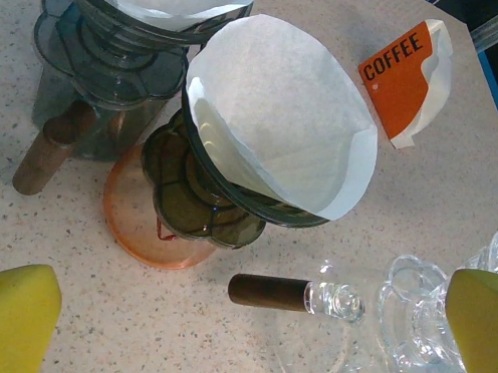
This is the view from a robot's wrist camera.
[INFO] the brown dripper at (201,188) side-to-side offset from the jaws (centimetres; use signs: + is right): -3.1
[INFO] the grey dripper at (106,67) sideways distance from gripper (centimetres; positive means right): -8.6
[INFO] required vertical gripper shift to the grey dripper at (106,67), wrist frame (centimetres; positive means up): +1.0
[INFO] the brown dripper at (201,188) along-axis offset from the fingertips (centimetres): 13.3
